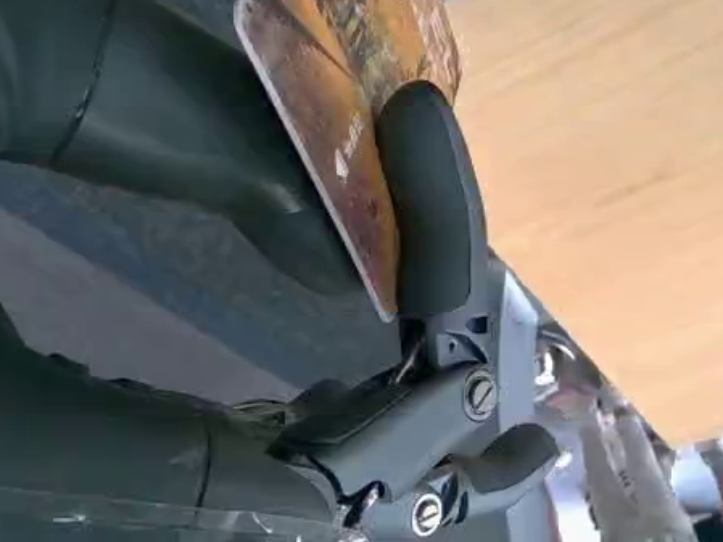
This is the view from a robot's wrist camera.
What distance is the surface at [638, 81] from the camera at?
Depth: 10.8 inches.
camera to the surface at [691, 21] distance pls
Depth: 9.9 inches.
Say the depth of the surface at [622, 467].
Somewhere near 71.8 inches.
